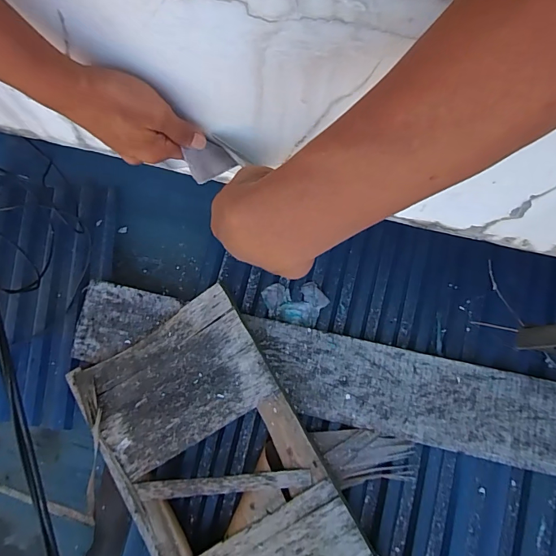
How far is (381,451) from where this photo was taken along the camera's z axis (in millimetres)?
985

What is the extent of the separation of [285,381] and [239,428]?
6.38 inches

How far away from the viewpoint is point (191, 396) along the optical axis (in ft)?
3.092

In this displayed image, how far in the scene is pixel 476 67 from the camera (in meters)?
0.157

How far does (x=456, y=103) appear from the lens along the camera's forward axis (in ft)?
0.545

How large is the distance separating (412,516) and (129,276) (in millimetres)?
898

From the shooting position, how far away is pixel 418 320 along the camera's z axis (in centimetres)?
101.4

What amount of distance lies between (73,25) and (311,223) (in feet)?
0.824

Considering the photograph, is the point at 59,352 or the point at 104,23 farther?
the point at 59,352

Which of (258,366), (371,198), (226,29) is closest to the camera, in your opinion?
(371,198)

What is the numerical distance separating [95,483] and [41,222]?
672 mm

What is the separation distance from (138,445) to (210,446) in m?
0.168

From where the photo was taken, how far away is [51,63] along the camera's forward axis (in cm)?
27.7

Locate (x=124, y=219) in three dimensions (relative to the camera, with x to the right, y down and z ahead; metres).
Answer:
(-0.422, -0.165, 1.097)

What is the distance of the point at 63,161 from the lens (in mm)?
1035

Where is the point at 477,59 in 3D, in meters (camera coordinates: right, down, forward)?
(0.081, -0.089, 0.155)

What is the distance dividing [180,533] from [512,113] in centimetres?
105.9

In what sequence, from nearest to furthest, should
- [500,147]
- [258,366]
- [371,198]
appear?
[500,147] < [371,198] < [258,366]

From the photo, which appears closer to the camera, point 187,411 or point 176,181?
point 187,411

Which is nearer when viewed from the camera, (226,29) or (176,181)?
(226,29)

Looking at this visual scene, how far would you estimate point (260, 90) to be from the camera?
1.024 feet

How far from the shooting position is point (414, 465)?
0.983 m

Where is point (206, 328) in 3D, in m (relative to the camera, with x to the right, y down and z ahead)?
(-0.165, 0.110, 0.949)
